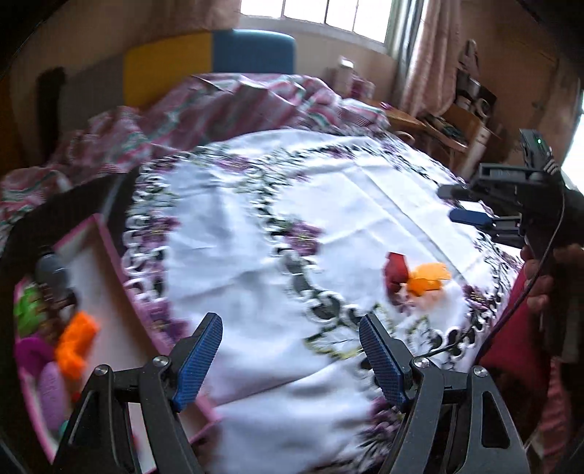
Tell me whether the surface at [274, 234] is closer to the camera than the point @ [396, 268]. no
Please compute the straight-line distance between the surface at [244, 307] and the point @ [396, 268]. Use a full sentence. A string stretched from the surface at [244, 307] to the point @ [396, 268] would measure 0.17 m.
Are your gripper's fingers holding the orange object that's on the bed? No, they aren't.
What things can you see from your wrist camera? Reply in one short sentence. I see a bed with a patterned sheet, a pink-rimmed bin of colorful objects, a red object and an orange one on the bed, and another gripper held at the right.
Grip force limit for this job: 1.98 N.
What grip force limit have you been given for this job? 1.98 N
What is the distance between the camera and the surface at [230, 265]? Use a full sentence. Measured from the camera, the surface at [230, 265] is 0.24 m away.
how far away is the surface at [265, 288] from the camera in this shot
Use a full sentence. From where the picture was taken, the surface at [265, 288] is about 0.23 m away.
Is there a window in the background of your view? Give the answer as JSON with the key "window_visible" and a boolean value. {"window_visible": true}
